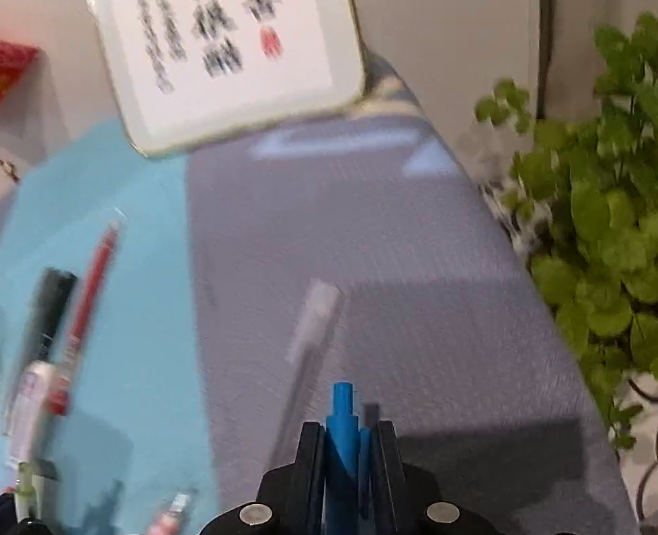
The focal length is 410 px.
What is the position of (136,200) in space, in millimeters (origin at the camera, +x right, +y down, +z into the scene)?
(-142, -53, 281)

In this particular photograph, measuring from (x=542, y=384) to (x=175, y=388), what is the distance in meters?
0.16

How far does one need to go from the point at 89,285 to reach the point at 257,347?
0.14 m

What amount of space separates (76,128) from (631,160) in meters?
0.77

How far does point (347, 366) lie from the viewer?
164 millimetres

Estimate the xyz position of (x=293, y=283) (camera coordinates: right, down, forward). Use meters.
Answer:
(-0.017, 0.007, 0.196)

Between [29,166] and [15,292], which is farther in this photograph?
[29,166]

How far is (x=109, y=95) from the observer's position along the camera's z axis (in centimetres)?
55.8

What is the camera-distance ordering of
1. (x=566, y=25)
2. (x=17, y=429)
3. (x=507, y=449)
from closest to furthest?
(x=507, y=449), (x=17, y=429), (x=566, y=25)

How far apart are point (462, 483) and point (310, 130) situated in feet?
0.73

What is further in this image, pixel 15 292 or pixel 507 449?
pixel 15 292

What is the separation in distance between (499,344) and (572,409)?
39mm

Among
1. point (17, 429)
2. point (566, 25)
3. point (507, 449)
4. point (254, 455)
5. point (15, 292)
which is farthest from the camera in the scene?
point (566, 25)

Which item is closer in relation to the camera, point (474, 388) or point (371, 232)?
point (474, 388)

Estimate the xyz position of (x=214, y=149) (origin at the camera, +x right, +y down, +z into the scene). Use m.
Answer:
(-0.082, -0.087, 0.284)

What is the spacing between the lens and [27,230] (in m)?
0.33

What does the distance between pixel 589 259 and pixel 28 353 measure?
0.50 m

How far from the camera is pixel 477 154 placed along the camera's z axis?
2.654 ft

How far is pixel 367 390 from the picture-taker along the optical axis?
0.16 meters

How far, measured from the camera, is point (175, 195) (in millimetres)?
267

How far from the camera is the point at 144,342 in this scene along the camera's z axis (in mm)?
203

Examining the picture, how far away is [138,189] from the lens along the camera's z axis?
0.948 ft

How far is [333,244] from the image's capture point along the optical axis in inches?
7.98
